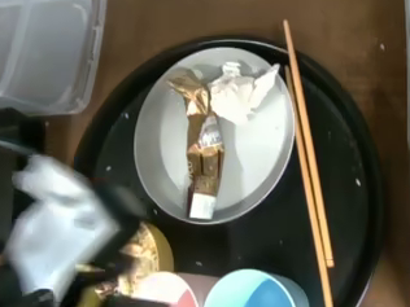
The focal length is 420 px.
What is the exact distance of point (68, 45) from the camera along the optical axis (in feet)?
1.837

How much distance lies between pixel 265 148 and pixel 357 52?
133 mm

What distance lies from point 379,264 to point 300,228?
0.260 feet

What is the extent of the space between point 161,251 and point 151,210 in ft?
0.203

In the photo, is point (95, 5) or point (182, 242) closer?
point (182, 242)

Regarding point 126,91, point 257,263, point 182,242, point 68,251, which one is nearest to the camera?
point 68,251

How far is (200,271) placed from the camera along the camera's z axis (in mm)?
437

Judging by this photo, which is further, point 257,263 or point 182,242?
point 182,242

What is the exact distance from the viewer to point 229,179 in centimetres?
44.1

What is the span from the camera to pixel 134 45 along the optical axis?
553mm

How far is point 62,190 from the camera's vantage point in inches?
10.57

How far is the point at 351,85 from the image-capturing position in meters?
0.402

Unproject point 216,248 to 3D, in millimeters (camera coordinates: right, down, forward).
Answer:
(12, 98, 434)

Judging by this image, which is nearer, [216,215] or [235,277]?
[235,277]

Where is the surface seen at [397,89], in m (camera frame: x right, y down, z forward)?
(0.182, -0.060, 0.379)

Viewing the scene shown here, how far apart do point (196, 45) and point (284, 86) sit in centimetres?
12.0

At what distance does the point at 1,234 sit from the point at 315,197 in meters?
0.417

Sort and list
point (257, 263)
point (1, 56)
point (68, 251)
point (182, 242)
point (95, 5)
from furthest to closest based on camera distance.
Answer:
point (1, 56) > point (95, 5) > point (182, 242) > point (257, 263) > point (68, 251)

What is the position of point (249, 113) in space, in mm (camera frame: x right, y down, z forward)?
(48, -42, 439)

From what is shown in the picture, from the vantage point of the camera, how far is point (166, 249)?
447 millimetres

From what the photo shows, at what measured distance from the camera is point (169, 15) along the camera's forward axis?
53.6cm

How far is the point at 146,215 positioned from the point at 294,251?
6.92 inches

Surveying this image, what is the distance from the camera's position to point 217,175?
42.9 centimetres
